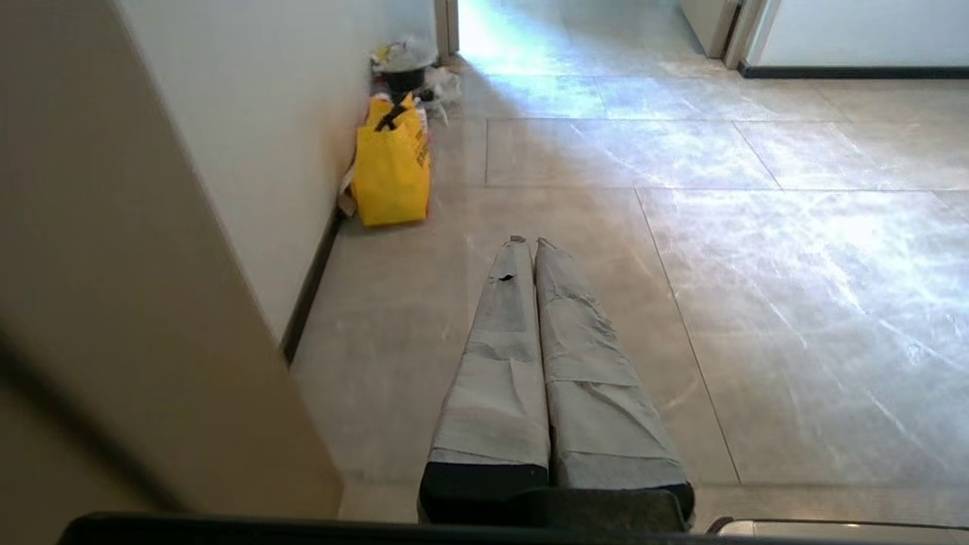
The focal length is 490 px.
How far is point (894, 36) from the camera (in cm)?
180.3
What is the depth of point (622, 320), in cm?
100.1
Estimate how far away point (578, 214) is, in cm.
126.0
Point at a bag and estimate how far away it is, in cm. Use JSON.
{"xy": [391, 171], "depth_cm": 110.2}
